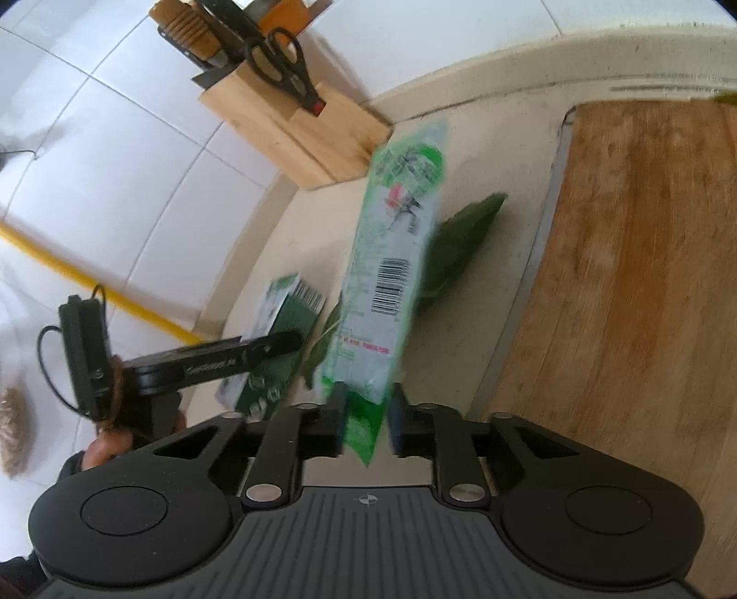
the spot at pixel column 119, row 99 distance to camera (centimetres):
34
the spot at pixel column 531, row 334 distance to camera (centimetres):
14
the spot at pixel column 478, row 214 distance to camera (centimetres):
21
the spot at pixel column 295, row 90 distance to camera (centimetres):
30
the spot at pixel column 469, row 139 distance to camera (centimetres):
27
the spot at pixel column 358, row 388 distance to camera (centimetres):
12
